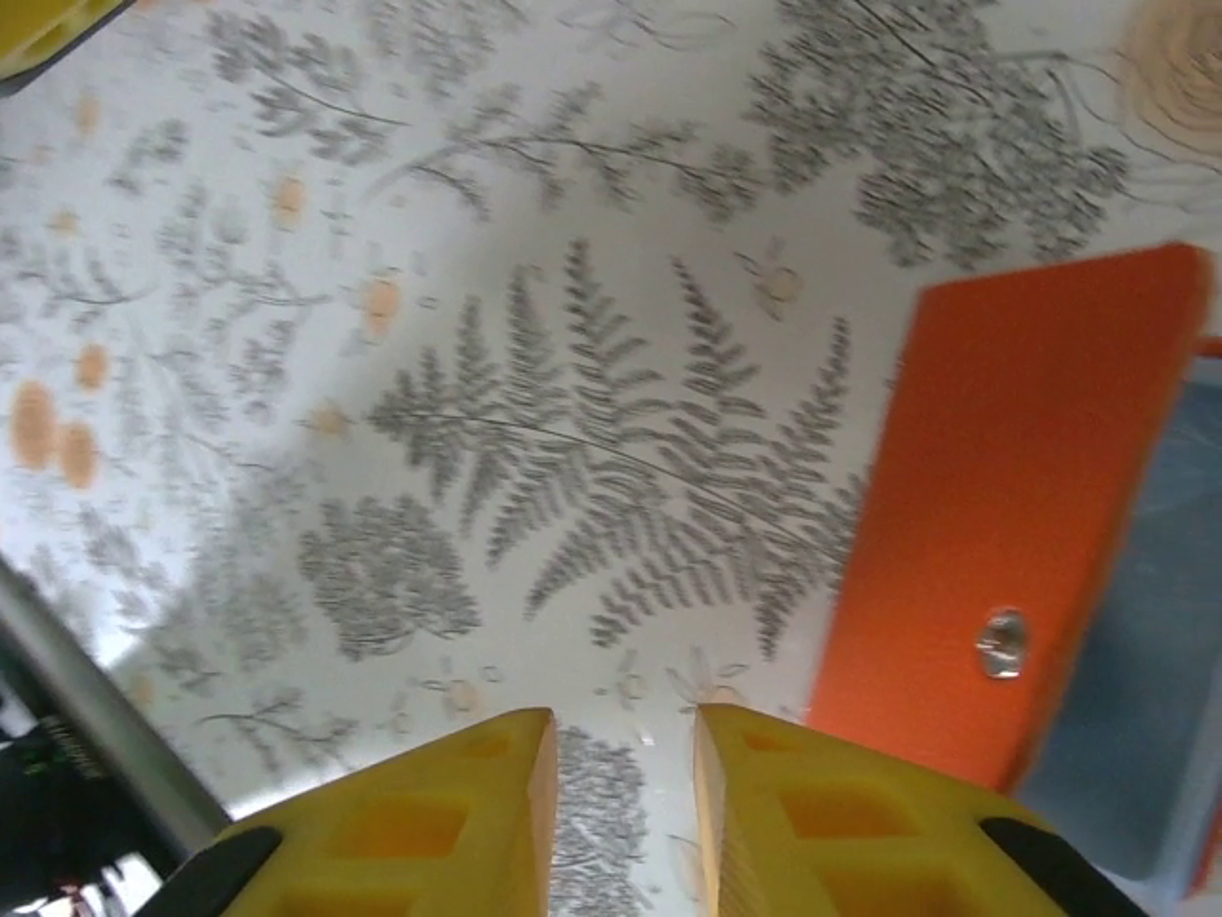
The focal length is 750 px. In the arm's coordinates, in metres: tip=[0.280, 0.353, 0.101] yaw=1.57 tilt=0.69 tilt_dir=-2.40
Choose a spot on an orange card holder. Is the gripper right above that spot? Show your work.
Orange card holder: at (1041, 373)
Where the gripper would land: (808, 628)
Error right in the image ≈ 0.048 m
Error up in the image ≈ 0.050 m
Image right, in the arm's axes = (cos(yaw), sin(yaw)) = (cos(1.57), sin(1.57)) = (0.001, 1.000)
Image up, in the arm's axes = (-sin(yaw), cos(yaw)) = (-1.000, 0.001)
Move = error right × image right + error up × image up = 0.048 × (0.001, 1.000) + 0.050 × (-1.000, 0.001) = (-0.050, 0.048) m
New position = tip + move = (0.280, 0.353) + (-0.050, 0.048) = (0.230, 0.401) m
Distance to move = √((-0.050)² + 0.048²) = 0.069 m
Lined up (within 0.02 m)? 0.069 ≥ 0.02, so no
